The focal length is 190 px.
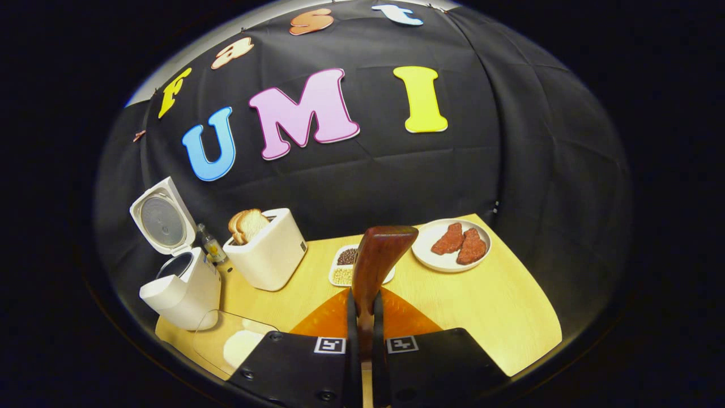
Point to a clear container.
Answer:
[235,340]

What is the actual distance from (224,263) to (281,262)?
38.6 centimetres

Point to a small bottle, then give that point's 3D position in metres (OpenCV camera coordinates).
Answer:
(210, 245), at (-0.584, 0.163, 0.496)

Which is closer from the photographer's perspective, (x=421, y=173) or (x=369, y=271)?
(x=369, y=271)

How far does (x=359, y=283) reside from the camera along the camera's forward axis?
0.336 feet

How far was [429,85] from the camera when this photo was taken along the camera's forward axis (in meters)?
0.46

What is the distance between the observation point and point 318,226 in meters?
0.69

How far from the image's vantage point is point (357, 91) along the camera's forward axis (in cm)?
48.2

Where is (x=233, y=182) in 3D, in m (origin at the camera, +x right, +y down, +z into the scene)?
(-0.530, -0.117, 0.598)

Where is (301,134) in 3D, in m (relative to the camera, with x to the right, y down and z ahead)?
(-0.208, -0.281, 0.544)

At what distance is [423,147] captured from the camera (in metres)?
0.56

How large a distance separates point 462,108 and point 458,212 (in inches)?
18.63

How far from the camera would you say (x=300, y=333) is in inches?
2.77

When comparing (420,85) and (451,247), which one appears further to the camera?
(420,85)

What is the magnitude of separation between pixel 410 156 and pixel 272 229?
19.42 inches

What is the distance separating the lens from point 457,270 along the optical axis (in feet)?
1.06

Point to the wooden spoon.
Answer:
(374, 266)

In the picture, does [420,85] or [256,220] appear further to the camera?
[420,85]

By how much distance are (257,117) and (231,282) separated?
2.167ft

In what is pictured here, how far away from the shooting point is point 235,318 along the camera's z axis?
0.922 feet
